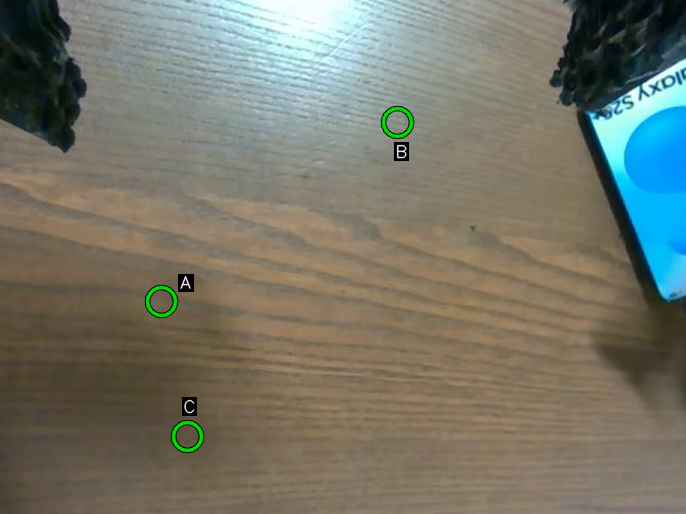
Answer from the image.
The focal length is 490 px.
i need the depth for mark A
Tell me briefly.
25.1 cm from the camera.
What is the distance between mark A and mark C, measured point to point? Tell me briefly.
That's roughly 7.6 cm.
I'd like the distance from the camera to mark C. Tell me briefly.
About 26.3 cm.
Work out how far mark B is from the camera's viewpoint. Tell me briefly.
Approximately 28.0 cm.
